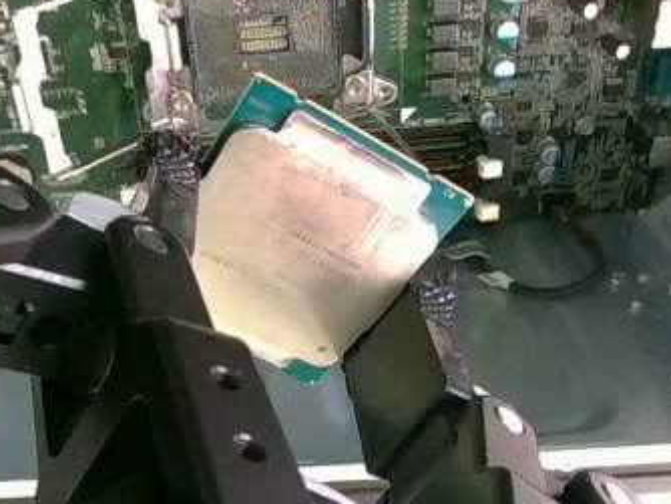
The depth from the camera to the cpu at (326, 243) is 143 mm.
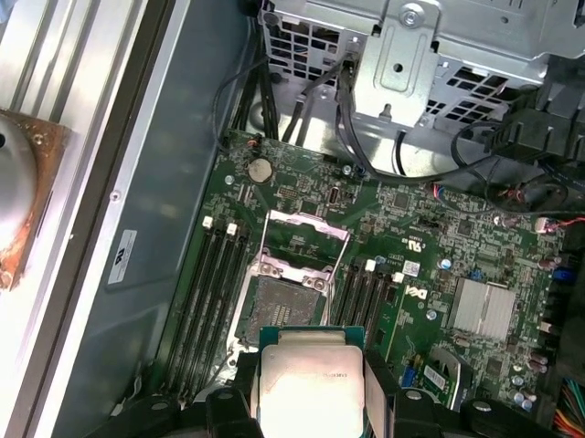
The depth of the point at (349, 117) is 248 mm.
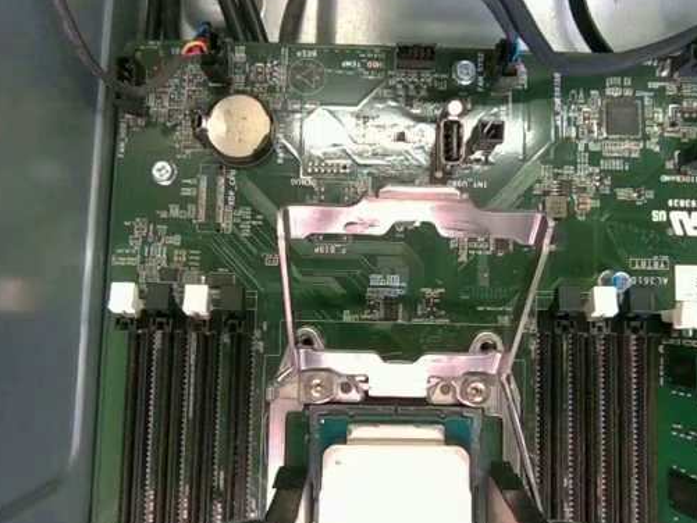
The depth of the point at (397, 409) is 164 mm.
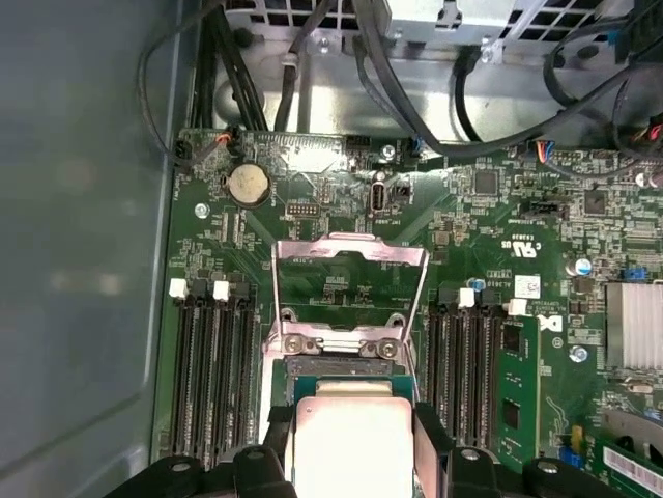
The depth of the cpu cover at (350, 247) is 157 mm.
